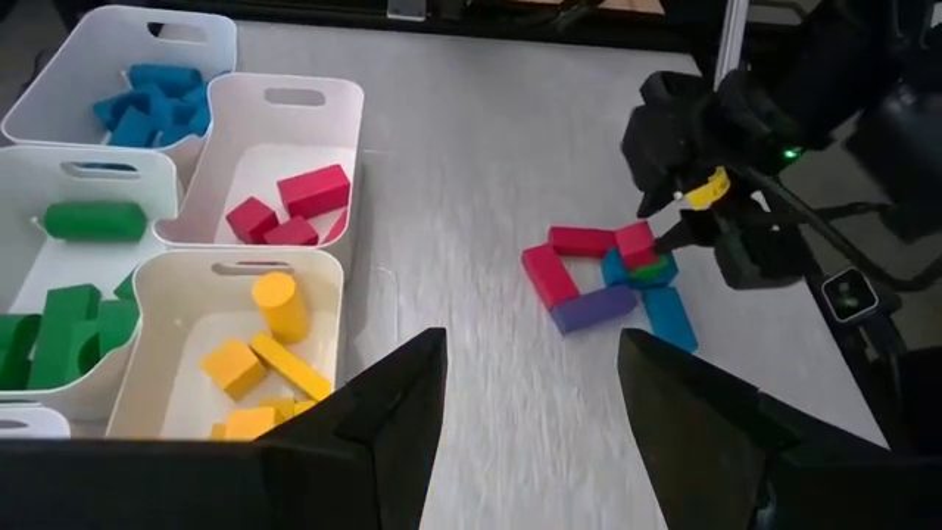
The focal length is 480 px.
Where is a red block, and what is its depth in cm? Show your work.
Location: (315, 192)
Endpoints: (282, 202), (350, 182)
Span in pixels = sqrt((350 - 282)^2 + (202 - 182)^2) = 71 px
True span ≈ 6.2 cm
Distance = focal length * true span / span in pixels = 480 * 6.2 / 71 = 41.9 cm
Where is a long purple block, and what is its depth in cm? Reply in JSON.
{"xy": [599, 306], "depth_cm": 42.1}
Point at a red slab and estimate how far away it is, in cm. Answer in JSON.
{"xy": [577, 242], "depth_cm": 45.5}
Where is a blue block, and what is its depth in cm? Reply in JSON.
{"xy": [668, 306], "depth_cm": 43.0}
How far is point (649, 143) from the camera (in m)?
0.293
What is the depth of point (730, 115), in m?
0.284
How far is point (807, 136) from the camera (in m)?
0.272
